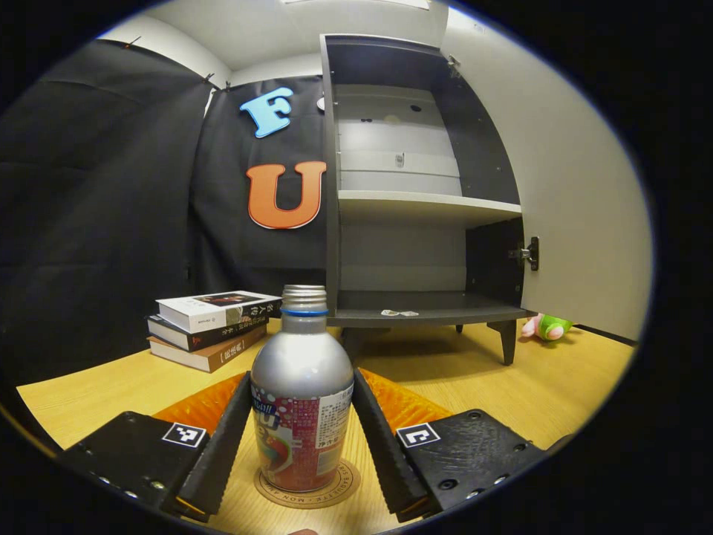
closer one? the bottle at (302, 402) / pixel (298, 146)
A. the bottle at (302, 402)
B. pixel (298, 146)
A

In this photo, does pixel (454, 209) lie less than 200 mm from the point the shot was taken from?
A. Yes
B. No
B

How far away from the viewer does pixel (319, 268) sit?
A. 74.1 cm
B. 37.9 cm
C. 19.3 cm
A

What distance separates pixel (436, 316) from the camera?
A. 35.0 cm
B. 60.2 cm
A

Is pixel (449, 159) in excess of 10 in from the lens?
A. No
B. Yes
B

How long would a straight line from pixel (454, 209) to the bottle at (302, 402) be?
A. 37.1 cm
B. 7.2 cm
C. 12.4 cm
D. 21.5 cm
A

